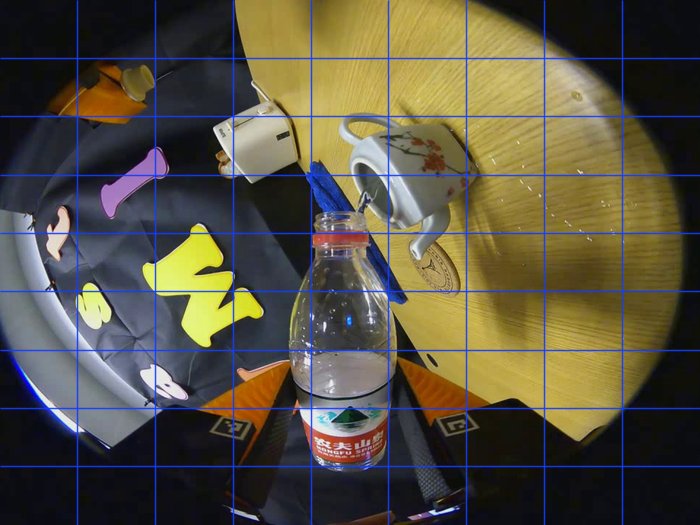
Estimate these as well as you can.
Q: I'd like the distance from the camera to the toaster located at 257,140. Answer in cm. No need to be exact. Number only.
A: 37
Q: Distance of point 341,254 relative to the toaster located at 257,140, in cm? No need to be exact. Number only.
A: 41
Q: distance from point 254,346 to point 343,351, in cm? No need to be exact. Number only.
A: 64
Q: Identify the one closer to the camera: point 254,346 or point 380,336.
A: point 380,336
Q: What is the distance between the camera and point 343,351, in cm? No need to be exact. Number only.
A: 10
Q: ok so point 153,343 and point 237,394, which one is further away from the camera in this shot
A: point 153,343
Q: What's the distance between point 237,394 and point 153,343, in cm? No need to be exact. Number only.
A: 83
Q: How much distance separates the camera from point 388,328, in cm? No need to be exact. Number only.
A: 11
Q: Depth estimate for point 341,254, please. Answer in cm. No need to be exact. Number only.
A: 10
